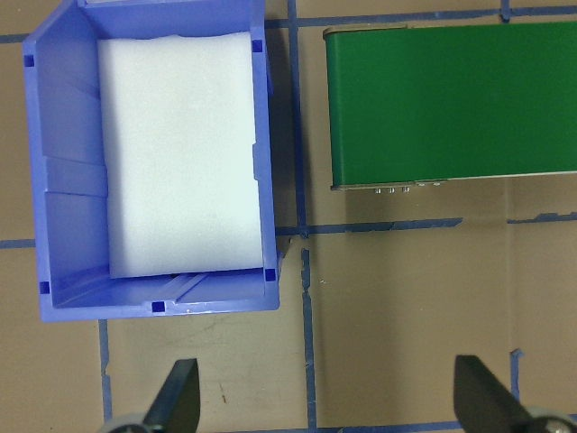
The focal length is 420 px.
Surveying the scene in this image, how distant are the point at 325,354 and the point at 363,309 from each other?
6.9 centimetres

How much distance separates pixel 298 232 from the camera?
1.601ft

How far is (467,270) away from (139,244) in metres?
0.374

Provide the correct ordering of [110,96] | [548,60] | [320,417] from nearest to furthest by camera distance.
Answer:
1. [548,60]
2. [110,96]
3. [320,417]

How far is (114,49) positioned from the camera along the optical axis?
17.83 inches

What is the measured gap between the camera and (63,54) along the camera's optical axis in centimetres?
39.5

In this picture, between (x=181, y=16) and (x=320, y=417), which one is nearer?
(x=181, y=16)

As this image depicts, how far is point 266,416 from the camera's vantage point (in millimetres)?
495

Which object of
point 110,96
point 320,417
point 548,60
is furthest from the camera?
point 320,417

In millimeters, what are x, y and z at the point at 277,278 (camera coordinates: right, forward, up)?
(-12, 353, -52)

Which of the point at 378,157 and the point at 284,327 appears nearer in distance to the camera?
the point at 378,157

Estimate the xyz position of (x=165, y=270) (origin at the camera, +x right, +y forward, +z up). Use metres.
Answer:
(-0.138, 0.456, -0.058)

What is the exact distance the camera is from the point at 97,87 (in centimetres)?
45.2

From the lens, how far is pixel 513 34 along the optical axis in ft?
1.337

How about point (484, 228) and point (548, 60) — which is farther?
point (484, 228)

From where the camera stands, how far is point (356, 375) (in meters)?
0.492

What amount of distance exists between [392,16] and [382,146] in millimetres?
177

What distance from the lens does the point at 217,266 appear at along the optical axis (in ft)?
1.493

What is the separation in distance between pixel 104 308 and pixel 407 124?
0.328m

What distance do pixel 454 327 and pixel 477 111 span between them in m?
0.246

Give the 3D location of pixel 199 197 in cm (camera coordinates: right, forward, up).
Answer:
(-10.0, 45.5, 2.2)

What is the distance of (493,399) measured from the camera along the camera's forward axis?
114 millimetres

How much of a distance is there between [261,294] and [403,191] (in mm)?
219
